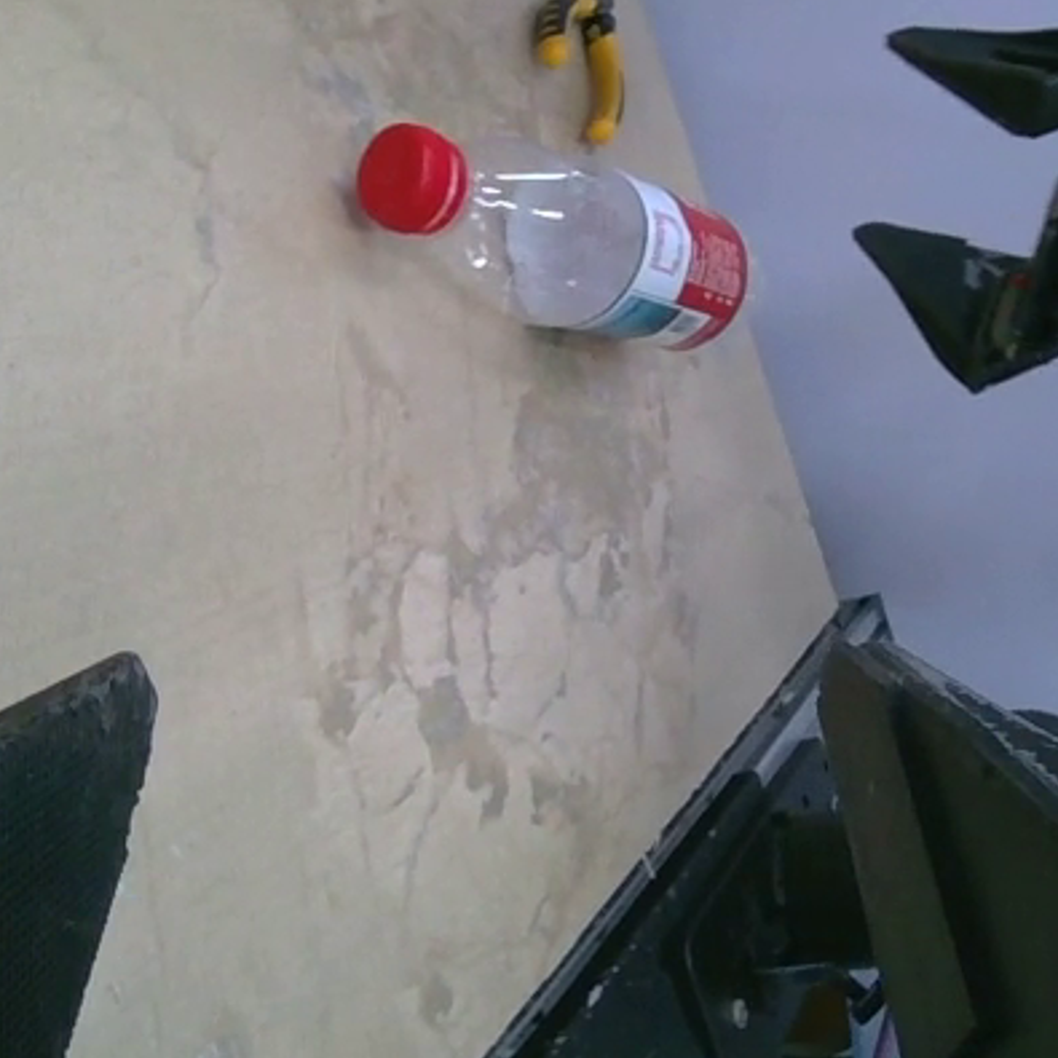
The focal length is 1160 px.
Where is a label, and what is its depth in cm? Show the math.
Pixel: (678, 304)
Opposite edges: (654, 341), (695, 208)
Apparent span = sqrt((695 - 654)^2 + (341 - 208)^2) = 139 px
Real span ≈ 5.4 cm
Depth = focal length * real span / apparent span = 1160 * 5.4 / 139 = 45.1 cm
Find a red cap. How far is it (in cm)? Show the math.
Pixel: (411, 186)
Opposite edges: (357, 179), (467, 179)
Apparent span = 467 - 357 = 110 px
Real span ≈ 3.3 cm
Depth = focal length * real span / apparent span = 1160 * 3.3 / 110 = 34.8 cm
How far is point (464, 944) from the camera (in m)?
0.318
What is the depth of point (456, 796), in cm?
33.4
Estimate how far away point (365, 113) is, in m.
0.385
